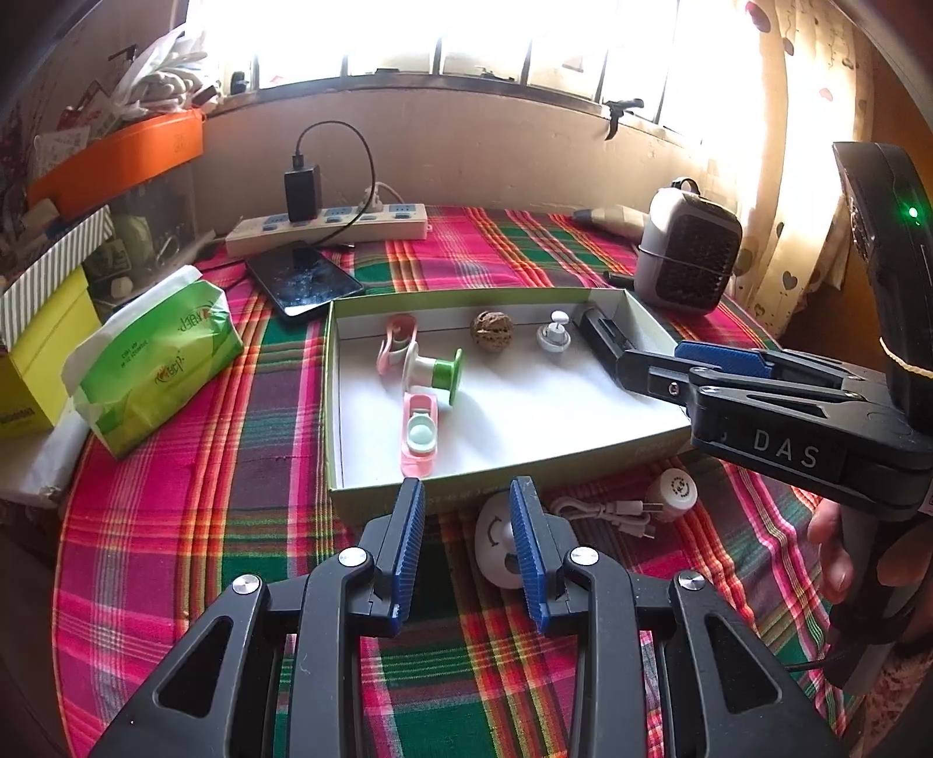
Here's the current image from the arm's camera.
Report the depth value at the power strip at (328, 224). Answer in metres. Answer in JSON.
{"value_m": 0.364}

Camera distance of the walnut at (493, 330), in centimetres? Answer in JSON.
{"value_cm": 23.9}

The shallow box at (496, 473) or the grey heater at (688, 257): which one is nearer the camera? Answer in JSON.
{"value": "shallow box"}

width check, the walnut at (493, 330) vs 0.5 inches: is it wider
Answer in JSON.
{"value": true}

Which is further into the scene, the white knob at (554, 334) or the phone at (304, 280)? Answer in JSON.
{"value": "phone"}

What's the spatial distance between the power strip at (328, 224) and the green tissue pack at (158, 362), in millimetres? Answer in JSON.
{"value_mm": 265}

